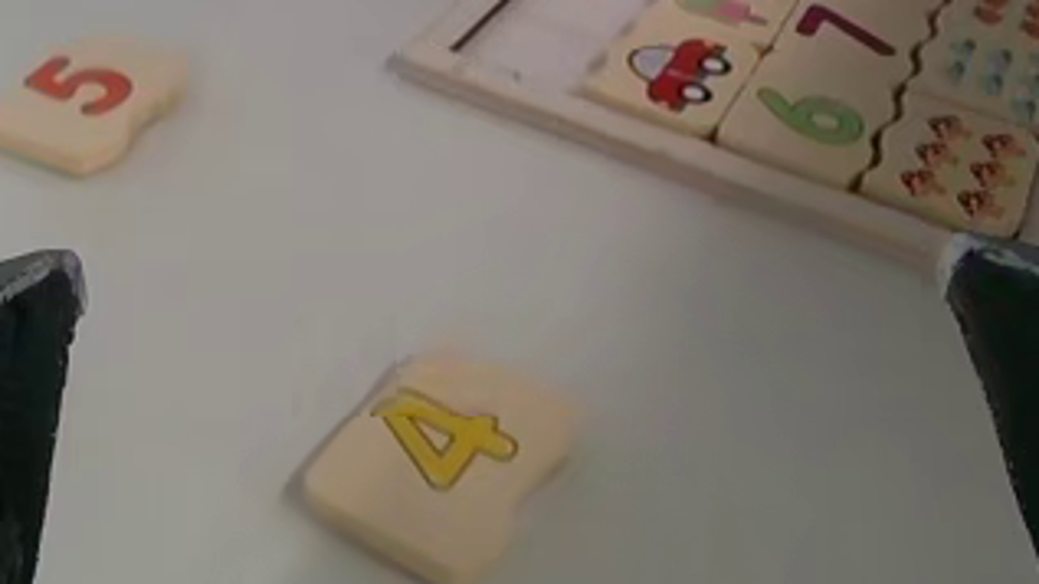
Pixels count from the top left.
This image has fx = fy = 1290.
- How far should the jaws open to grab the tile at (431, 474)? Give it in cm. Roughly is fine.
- 3 centimeters
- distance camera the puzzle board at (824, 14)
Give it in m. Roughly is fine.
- 0.28 meters
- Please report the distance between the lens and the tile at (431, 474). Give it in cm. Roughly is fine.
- 18 centimeters
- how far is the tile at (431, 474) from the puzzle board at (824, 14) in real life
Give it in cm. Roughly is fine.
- 16 centimeters
